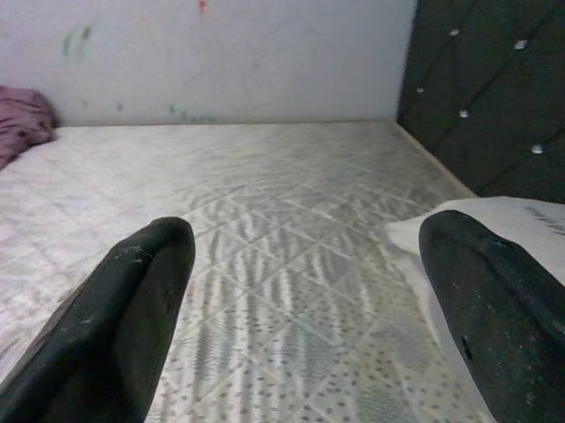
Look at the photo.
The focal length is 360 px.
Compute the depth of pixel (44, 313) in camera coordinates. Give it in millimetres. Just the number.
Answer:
560
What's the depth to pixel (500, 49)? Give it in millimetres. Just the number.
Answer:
788
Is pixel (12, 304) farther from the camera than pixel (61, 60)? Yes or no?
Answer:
No
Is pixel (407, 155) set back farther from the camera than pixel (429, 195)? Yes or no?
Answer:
Yes
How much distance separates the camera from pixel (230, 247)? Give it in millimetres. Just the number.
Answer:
706
